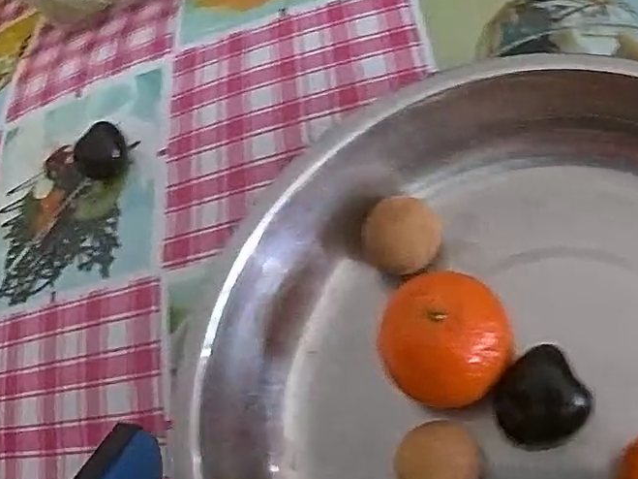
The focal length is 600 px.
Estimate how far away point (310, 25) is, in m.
0.270
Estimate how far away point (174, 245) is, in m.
0.236
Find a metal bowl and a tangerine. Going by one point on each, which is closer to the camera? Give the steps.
Metal bowl: at (624, 204), depth: about 20.3 cm
Tangerine: at (446, 339), depth: about 16.4 cm
Compare the depths: 16.4 < 20.3
Closer: tangerine
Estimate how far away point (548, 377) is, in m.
0.164
